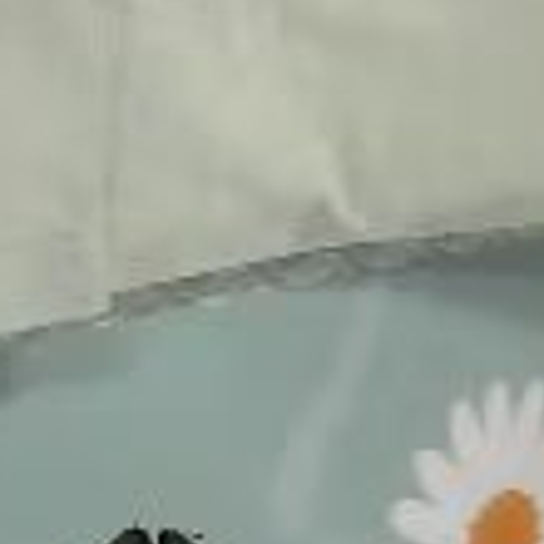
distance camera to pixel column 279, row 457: 364 millimeters
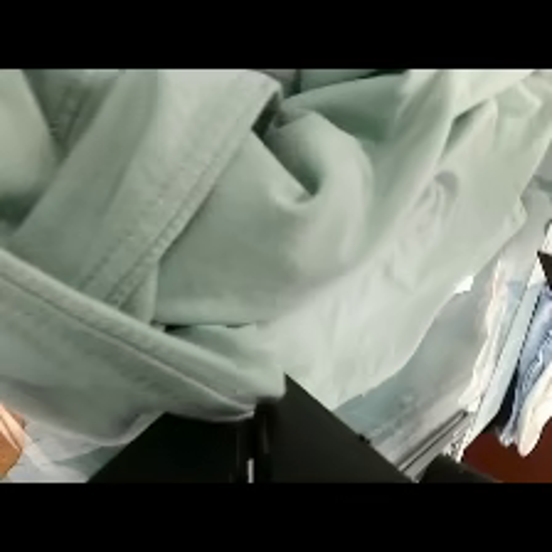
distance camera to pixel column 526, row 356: 1174 millimeters
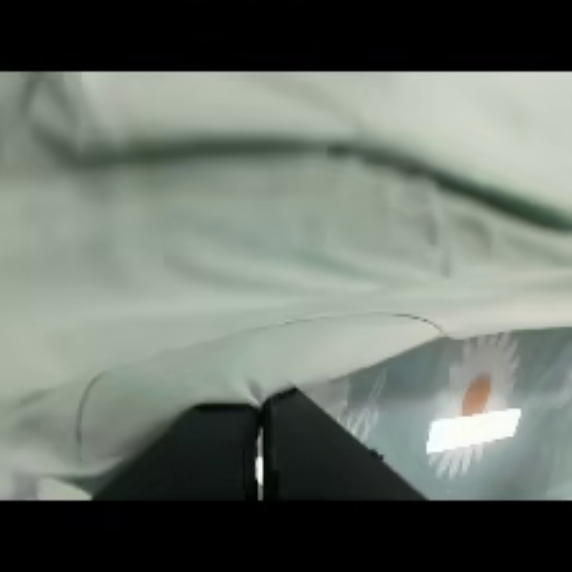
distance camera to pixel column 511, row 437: 536 millimeters
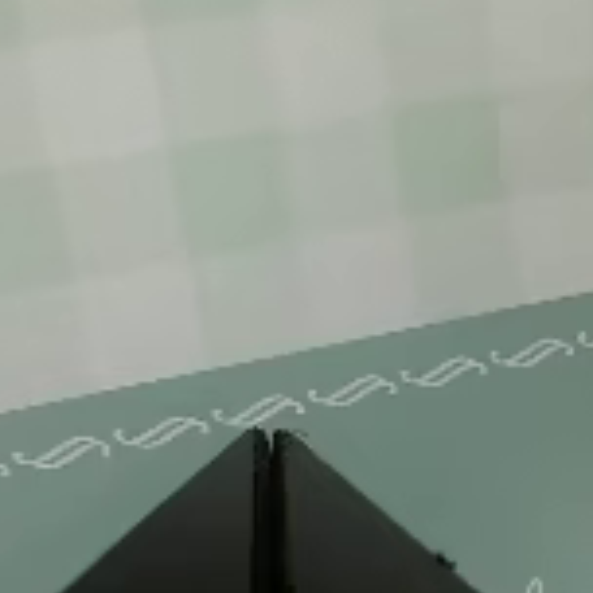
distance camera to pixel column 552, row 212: 346 millimeters
